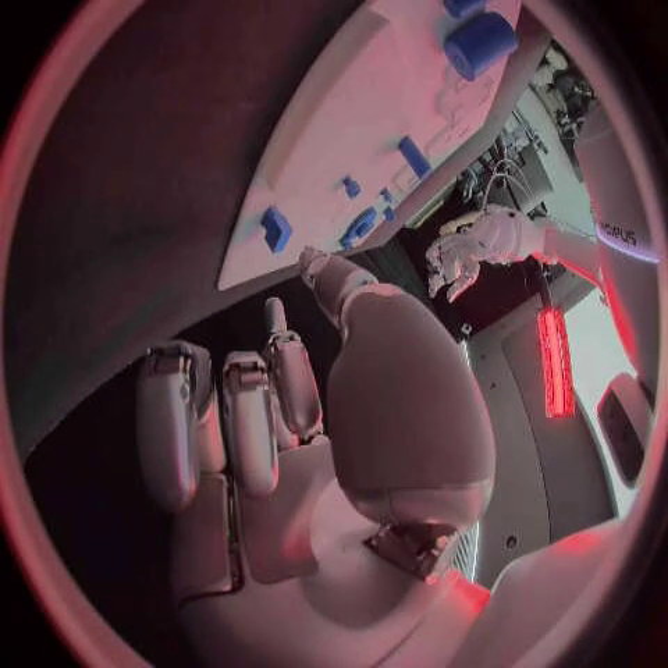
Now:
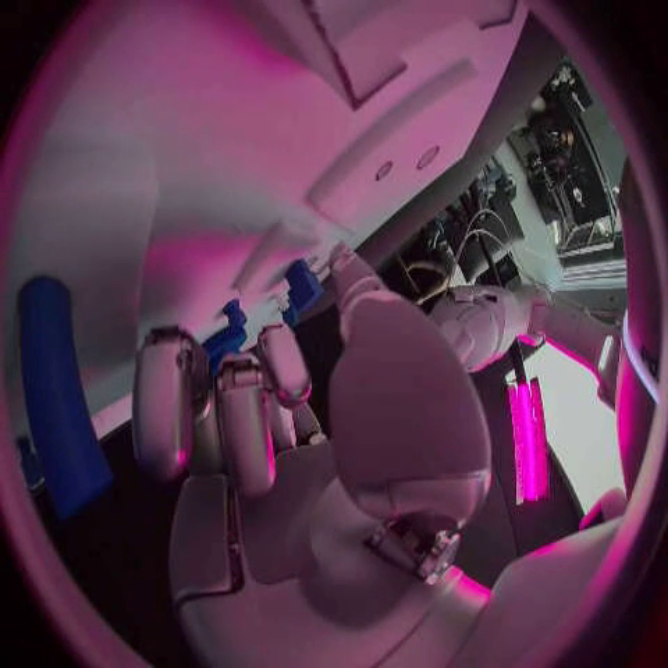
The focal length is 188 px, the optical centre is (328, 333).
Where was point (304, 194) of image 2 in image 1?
[426, 145]
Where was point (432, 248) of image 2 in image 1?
[468, 199]
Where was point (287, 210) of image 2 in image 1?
[421, 150]
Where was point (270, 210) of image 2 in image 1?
[418, 148]
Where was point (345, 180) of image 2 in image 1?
[439, 142]
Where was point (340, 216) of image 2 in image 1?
[432, 156]
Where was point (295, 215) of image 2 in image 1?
[421, 152]
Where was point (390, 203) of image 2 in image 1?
[447, 153]
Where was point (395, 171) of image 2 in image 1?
[452, 138]
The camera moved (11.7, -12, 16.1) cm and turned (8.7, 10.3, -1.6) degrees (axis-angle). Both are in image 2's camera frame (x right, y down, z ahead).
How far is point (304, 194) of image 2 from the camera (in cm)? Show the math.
In image 1: (426, 145)
Lens distortion: too large to triangulate
Depth by eye ≈ 8.6 cm
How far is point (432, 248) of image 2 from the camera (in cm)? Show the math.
In image 1: (468, 199)
Lens distortion: too large to triangulate
Depth by eye ≈ 123.9 cm
